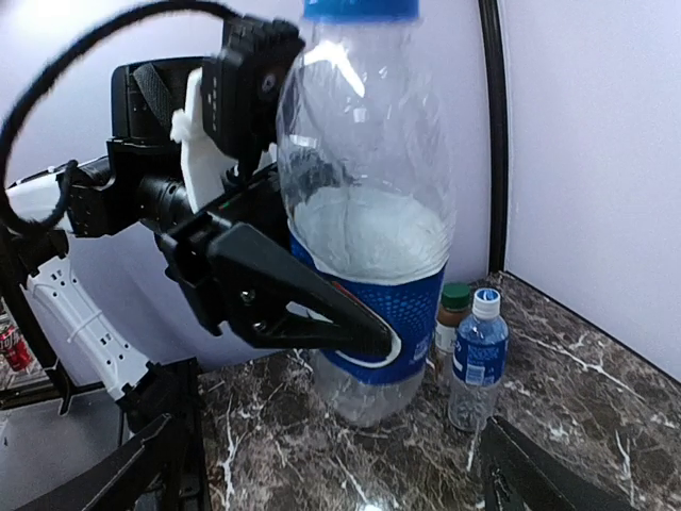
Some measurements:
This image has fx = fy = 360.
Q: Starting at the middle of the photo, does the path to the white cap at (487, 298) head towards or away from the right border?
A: towards
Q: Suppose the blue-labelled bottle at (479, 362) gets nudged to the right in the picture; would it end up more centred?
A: no
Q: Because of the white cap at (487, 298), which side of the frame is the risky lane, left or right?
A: right
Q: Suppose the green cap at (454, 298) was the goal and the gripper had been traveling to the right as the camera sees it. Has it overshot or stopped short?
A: stopped short
